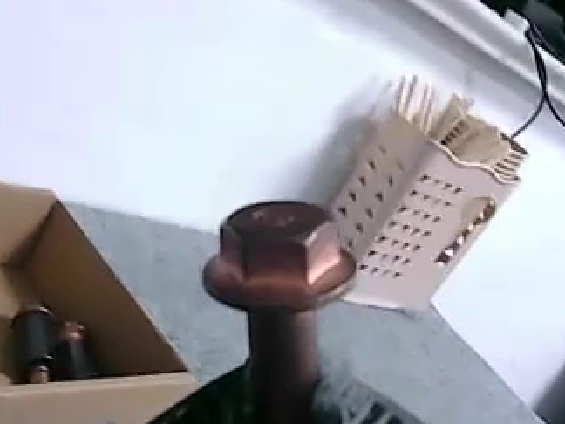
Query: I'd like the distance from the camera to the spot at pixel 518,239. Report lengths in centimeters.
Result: It's about 89.6 centimeters away.
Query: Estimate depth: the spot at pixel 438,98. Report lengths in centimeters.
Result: Estimated at 71.7 centimeters.
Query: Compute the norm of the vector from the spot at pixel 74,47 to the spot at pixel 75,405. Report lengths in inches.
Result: 10.8 inches or so.
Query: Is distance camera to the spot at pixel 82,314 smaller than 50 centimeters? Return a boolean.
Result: True
